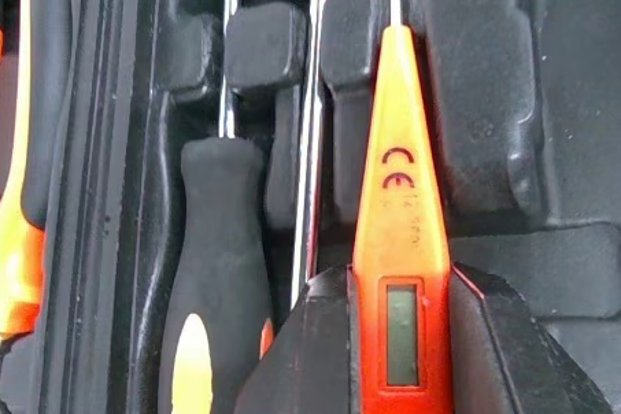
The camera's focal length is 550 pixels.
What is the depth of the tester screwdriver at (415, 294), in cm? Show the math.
Physical size ≈ 1.5 cm
Edge pixels: (358, 295), (447, 294)
Size in the image = sqrt((447 - 358)^2 + (295 - 294)^2) = 89 px
Distance from the camera = focal length * physical size / size in the image = 550 * 1.5 / 89 = 9.3 cm
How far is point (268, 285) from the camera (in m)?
0.111
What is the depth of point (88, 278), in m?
0.114
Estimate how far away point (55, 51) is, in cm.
12.7
